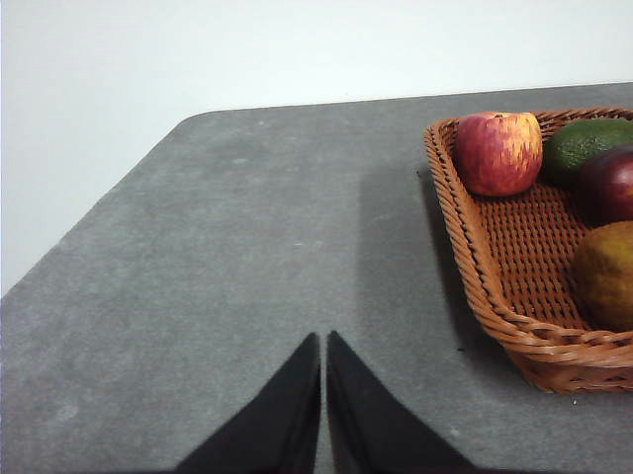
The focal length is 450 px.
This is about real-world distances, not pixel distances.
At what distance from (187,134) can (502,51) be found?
1.568 feet

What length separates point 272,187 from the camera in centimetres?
47.9

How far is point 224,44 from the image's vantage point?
670 millimetres

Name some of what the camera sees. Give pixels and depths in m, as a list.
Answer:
- basket [475, 268]: 0.237 m
- green fruit [586, 148]: 0.361 m
- wifruit [605, 276]: 0.242 m

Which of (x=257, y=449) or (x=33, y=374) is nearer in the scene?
(x=257, y=449)

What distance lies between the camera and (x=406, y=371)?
259mm

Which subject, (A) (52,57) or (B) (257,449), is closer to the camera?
(B) (257,449)

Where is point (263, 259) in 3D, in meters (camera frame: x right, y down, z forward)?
(-0.049, 0.018, 0.367)

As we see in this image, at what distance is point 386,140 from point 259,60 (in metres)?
0.254

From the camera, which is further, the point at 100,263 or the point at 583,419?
the point at 100,263

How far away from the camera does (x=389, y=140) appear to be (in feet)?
1.848

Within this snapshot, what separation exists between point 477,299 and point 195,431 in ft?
0.527

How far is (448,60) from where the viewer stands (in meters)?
0.665

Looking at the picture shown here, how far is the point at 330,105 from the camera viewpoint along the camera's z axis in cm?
71.7

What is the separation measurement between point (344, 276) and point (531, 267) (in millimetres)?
130

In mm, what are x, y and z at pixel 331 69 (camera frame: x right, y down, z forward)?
(12, -254, 678)

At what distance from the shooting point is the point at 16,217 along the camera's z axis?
2.729 feet

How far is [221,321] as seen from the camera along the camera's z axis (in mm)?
309
